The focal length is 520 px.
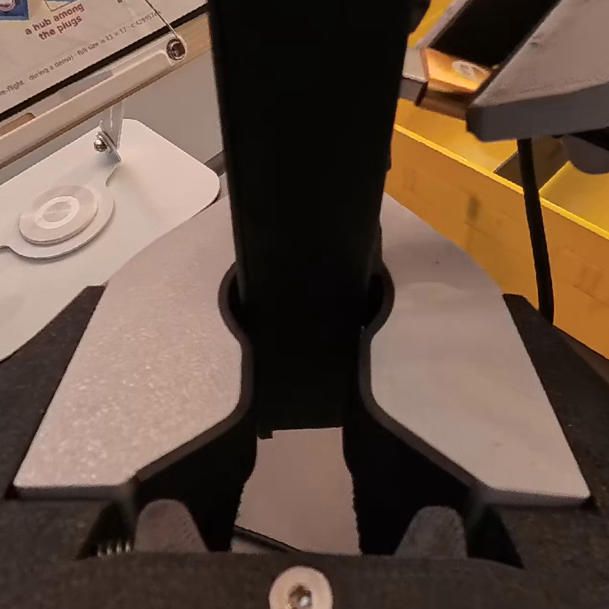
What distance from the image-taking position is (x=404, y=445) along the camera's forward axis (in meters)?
0.071

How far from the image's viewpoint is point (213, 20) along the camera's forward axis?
5.0 centimetres

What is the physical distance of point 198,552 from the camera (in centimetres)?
5.7

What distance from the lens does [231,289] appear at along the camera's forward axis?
3.81 inches

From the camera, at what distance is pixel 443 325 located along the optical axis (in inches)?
3.47

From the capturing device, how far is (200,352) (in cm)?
8.3

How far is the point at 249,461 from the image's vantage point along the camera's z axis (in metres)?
0.082

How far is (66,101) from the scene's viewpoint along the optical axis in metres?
0.272

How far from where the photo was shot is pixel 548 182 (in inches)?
14.64
